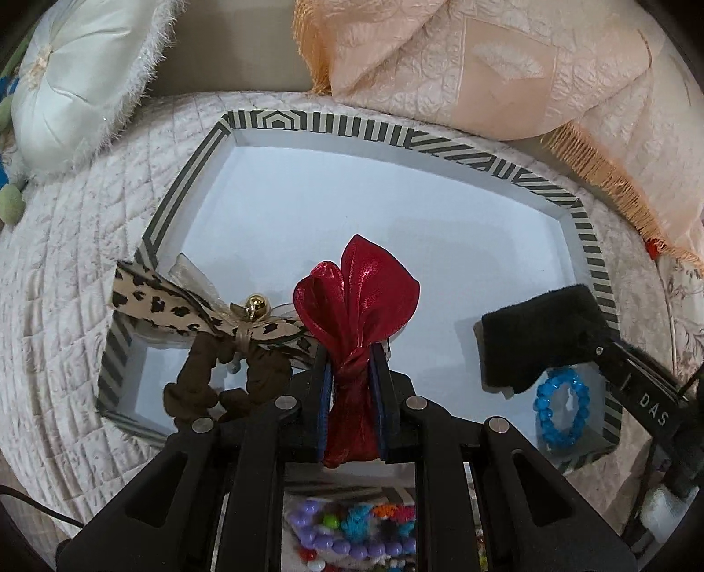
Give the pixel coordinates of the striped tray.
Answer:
(590, 246)

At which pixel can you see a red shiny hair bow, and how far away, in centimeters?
[359,299], 10.6 centimeters

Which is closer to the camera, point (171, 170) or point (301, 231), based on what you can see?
point (301, 231)

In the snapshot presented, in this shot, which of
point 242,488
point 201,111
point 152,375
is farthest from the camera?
point 201,111

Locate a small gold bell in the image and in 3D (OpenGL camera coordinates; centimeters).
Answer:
(257, 306), at (-4.7, -0.9, -13.5)

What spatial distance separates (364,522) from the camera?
96mm

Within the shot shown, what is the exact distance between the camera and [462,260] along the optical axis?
0.174m

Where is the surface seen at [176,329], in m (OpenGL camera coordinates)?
(-0.087, -0.021, -0.117)

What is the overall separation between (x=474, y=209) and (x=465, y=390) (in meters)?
0.139

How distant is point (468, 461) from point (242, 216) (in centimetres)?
18.1

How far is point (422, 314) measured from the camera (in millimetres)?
155

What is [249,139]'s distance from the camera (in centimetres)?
19.2

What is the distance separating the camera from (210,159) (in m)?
0.166

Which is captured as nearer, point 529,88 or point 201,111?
point 529,88

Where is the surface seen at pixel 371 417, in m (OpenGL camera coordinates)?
(0.010, -0.055, -0.107)

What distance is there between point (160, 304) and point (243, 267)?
0.195 ft

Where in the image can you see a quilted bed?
(57, 273)

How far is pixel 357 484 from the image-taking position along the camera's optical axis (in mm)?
113

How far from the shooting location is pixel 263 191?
0.179 m

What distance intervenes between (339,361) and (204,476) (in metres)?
0.067

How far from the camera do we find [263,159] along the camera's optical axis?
0.630 ft
